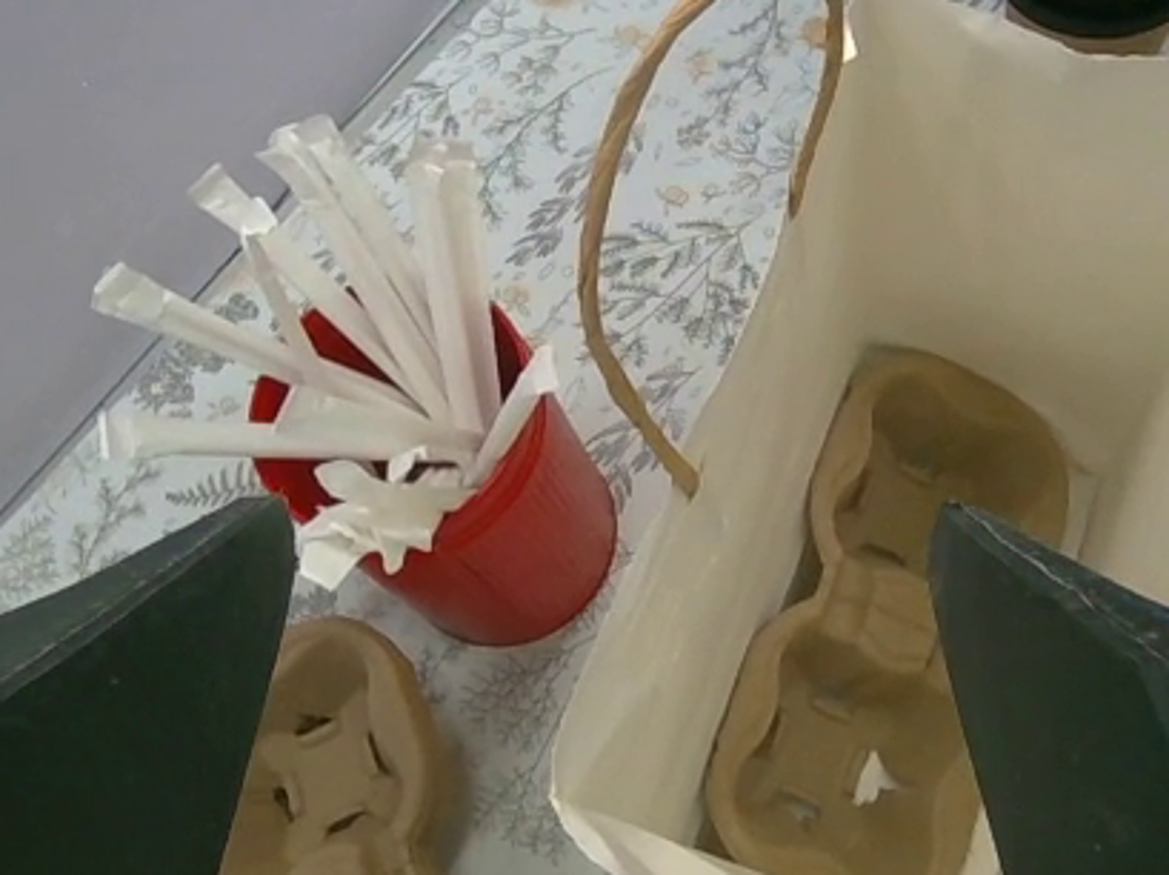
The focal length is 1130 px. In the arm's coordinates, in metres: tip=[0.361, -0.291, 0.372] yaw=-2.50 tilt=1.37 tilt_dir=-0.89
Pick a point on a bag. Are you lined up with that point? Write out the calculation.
Bag: at (1021, 210)
Where the gripper would land if lowered straight down: (754, 817)
Gap right in the picture ~ 0.095 m
Gap up in the picture ~ 0.147 m
Picture right, in the arm's axes = (cos(yaw), sin(yaw)) = (cos(-2.50), sin(-2.50)) = (-0.801, -0.598)
Picture up, in the arm's axes = (-sin(yaw), cos(yaw)) = (0.598, -0.801)
Move = gap right * picture right + gap up * picture up = 0.095 * (-0.801, -0.598) + 0.147 * (0.598, -0.801) = (0.012, -0.175) m
Target = tip + move = (0.361, -0.291) + (0.012, -0.175) = (0.373, -0.466) m
Length of the move = sqrt(0.012**2 + (-0.175)**2) = 0.175 m
Lined up (within 0.02 m)? 0.175 >= 0.02, so no
